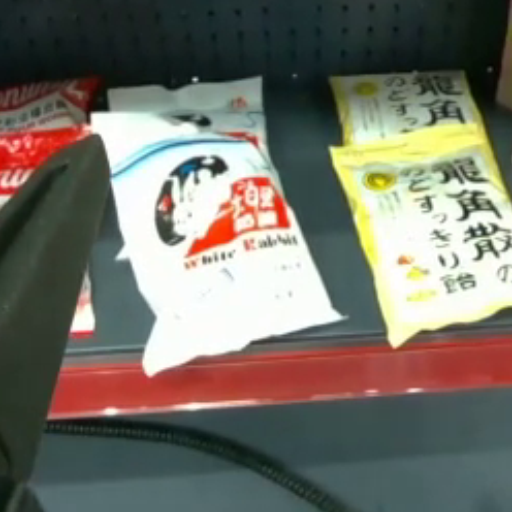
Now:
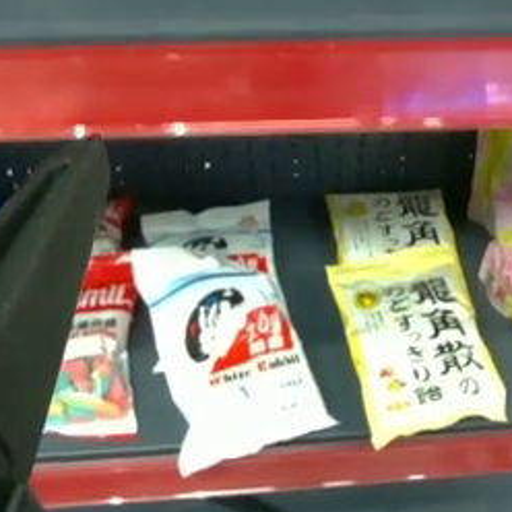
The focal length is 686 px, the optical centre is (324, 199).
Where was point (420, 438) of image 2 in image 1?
[447, 335]
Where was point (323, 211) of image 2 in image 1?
[326, 94]
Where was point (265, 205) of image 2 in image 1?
[257, 84]
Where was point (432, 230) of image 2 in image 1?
[456, 109]
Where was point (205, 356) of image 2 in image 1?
[179, 237]
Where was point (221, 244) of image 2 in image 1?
[204, 122]
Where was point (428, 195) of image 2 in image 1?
[450, 75]
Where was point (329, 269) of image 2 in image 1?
[333, 150]
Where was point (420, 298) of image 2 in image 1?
[444, 177]
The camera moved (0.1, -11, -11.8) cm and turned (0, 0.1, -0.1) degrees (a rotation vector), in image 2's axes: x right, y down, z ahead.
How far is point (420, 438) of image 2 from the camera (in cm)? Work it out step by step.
Same point in image 1: (447, 335)
Lens distortion: small
With the camera's turn undone = (447, 335) rotated by (0, -0.1, 0.1) degrees = (446, 335)
Shift in y = 335 - 438 = -103 px
Pixels from centre = 335 - 199 = 136 px
Depth = (focal length * move down - pixels from centre * move ahead) / shift = (686 * (-11) - 136 * (-11.8)) / (-103) = (-7546 - (-1604.8)) / (-103) = -5941.2 / (-103) = 57.7 cm
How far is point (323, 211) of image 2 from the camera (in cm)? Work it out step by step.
Same point in image 1: (326, 94)
Lens distortion: small
With the camera's turn undone = (326, 94) rotated by (0, -0.1, 0.1) degrees = (325, 94)
Shift in y = 94 - 211 = -117 px
Pixels from centre = 94 - 199 = -105 px
Depth = (focal length * move down - pixels from centre * move ahead) / shift = (686 * (-11) - (-105) * (-11.8)) / (-117) = (-7546 - 1239) / (-117) = -8785 / (-117) = 75.1 cm
